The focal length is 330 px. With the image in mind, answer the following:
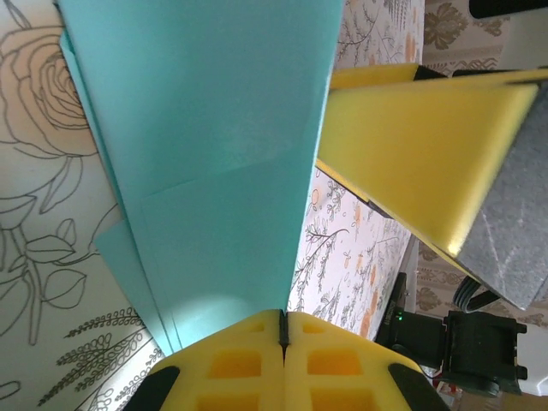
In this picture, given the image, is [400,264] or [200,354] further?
[400,264]

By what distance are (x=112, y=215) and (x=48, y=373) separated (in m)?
0.036

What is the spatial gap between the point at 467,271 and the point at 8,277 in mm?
95

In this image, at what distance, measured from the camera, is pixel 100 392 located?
0.082 meters

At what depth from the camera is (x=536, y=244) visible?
7.3 cm

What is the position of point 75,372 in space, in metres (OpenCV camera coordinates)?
(-0.046, 0.039, 0.076)

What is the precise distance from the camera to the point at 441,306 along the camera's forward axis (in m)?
0.757

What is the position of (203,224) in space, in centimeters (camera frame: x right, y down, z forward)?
(-2.0, 0.5, 9.3)

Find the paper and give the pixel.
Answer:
(213,153)

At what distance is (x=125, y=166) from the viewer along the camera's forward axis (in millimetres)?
80

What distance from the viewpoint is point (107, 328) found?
8.2 centimetres

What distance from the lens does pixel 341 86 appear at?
116mm

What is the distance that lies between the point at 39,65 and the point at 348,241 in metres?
0.226

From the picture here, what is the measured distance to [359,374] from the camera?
6.6 centimetres

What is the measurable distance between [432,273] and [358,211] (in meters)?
0.557

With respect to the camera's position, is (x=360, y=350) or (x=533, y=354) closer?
(x=360, y=350)

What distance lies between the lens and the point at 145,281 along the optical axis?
91 millimetres

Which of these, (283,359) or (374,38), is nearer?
(283,359)
